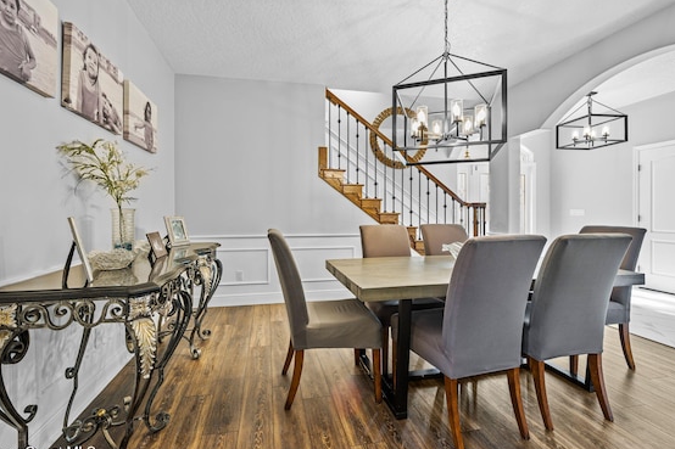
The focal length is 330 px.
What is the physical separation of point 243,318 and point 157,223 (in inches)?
52.9

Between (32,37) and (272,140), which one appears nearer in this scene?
(32,37)

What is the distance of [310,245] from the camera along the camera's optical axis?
4.29 meters

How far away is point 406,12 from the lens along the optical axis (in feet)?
9.07

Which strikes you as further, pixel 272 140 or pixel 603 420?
pixel 272 140

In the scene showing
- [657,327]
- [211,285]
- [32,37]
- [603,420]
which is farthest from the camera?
[657,327]

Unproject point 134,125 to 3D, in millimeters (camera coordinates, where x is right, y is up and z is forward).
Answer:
(-1615, 785, 2539)

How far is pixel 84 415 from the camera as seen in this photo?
73.1 inches

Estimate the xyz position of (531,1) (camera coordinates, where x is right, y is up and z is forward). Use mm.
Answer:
(1526, 1765, 2671)

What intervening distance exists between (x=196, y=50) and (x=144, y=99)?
93 centimetres

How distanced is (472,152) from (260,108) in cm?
433

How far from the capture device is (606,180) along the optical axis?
5.60 m

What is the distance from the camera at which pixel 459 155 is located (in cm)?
682

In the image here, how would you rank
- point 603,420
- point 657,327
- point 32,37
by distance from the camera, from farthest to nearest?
point 657,327 > point 603,420 > point 32,37

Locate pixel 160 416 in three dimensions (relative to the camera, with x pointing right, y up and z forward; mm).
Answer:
(-954, -1029, 1762)

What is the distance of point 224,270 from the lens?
4.10 meters

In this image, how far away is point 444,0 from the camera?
8.58 ft

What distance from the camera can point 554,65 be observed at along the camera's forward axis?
3.83 m

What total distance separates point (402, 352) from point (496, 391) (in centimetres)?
81

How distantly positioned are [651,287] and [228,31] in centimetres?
654

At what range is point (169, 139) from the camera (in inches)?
147

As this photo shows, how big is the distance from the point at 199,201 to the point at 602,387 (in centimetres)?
396

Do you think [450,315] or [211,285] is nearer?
[450,315]
